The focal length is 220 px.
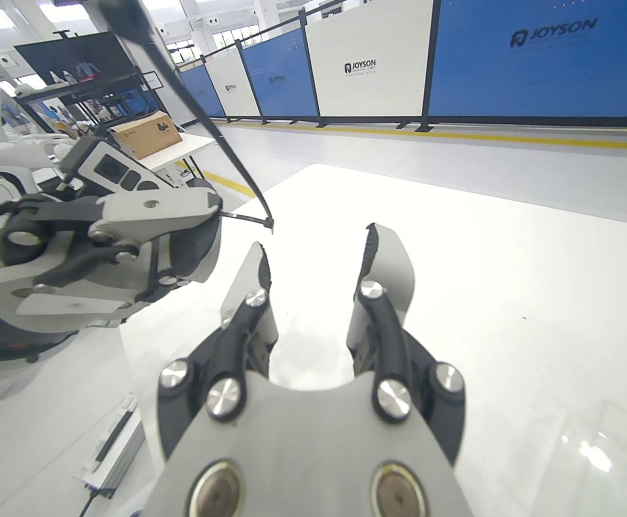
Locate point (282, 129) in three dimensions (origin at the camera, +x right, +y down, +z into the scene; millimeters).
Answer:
(-674, -1620, 3116)

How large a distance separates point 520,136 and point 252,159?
101.29 inches

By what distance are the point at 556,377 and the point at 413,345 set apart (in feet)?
0.797

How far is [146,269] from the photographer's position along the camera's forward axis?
141 mm

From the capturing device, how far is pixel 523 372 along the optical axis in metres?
0.213

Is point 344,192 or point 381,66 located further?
point 381,66

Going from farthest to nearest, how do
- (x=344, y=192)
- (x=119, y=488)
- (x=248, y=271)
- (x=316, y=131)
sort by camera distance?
(x=316, y=131) → (x=119, y=488) → (x=344, y=192) → (x=248, y=271)

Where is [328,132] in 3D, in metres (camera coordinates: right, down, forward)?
(-0.012, -1.324, 2.640)

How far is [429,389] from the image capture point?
0.211 ft

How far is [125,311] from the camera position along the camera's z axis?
0.502 feet

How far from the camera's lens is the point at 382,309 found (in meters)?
0.078

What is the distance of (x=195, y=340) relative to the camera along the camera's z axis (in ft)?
1.009

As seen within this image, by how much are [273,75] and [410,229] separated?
3.548 metres

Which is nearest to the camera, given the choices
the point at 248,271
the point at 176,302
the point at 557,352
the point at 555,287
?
the point at 248,271

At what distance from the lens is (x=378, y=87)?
2271 mm

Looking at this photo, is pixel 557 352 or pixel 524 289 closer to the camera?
pixel 557 352

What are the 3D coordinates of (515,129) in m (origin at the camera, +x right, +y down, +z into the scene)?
(1.518, -0.918, 1.788)

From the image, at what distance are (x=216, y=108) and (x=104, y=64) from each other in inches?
71.01

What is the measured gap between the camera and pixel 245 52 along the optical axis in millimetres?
3002

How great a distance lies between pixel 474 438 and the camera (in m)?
0.189

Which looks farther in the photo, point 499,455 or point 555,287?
point 555,287

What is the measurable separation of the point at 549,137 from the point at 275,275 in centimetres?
228.1

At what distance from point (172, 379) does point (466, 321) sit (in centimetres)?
28.6
